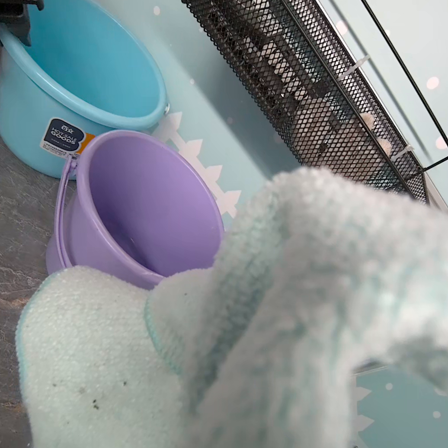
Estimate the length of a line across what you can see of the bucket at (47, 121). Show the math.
Real span: about 25.2 cm
Edges: (3, 139), (126, 30)
Apparent span = sqrt((126 - 3)^2 + (139 - 30)^2) = 164 px
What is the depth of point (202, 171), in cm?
63.5
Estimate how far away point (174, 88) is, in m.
0.576
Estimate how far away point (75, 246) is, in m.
0.307
